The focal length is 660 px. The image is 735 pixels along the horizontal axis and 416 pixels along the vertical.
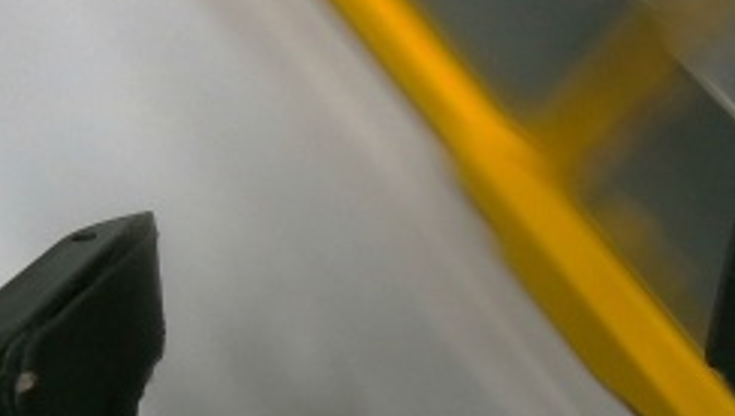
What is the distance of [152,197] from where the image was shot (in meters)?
0.187

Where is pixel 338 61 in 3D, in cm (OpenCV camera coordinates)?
(-0.9, -4.7, 21.4)

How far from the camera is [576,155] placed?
0.179 m

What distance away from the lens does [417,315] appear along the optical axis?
0.188 metres

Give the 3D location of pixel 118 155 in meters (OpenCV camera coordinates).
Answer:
(-0.072, -0.015, 0.189)

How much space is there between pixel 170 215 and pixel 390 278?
6.5 centimetres

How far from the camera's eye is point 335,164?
0.201m

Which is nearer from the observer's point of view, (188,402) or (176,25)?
(188,402)

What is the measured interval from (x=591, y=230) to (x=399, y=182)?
6.0 centimetres

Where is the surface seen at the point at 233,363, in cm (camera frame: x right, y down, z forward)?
(-3.6, 4.1, 17.4)

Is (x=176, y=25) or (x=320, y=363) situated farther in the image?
(x=176, y=25)

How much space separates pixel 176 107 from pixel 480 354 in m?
0.116

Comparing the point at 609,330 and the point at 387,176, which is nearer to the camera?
the point at 609,330

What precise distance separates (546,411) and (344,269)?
7.0cm

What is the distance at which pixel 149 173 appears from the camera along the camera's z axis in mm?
189

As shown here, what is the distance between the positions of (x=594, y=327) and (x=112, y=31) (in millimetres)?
166

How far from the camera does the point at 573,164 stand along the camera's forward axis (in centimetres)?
17.8

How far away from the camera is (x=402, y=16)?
19.1 cm

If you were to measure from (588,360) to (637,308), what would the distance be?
2.5 cm

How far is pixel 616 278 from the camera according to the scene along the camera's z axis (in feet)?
0.543

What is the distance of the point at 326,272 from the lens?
188 millimetres
